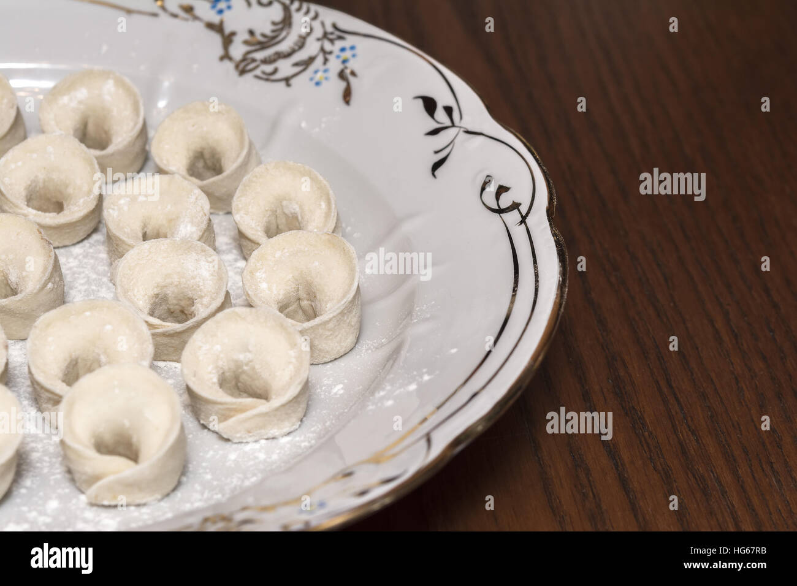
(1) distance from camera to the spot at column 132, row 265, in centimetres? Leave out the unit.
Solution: 35.5
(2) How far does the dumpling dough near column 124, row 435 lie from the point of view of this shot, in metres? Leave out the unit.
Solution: 0.324
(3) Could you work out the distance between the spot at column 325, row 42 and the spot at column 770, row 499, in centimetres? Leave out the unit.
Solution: 18.4
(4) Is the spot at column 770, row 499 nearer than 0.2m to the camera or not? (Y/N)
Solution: N.
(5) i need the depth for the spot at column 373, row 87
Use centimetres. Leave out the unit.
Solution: 40.5
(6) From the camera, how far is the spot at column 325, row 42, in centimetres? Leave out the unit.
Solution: 41.6
